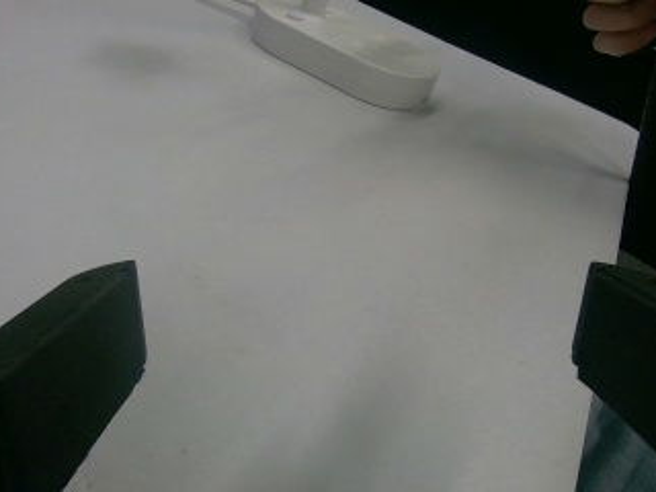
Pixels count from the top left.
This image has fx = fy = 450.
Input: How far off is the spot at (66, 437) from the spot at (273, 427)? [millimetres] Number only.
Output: 95
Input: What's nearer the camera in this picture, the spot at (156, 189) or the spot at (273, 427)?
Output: spot at (273, 427)
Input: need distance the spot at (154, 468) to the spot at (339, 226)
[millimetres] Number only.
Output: 147
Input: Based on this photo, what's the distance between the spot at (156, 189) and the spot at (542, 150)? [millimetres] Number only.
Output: 327
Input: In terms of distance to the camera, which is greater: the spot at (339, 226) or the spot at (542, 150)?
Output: spot at (542, 150)
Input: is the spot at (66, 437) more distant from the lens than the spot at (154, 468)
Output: no
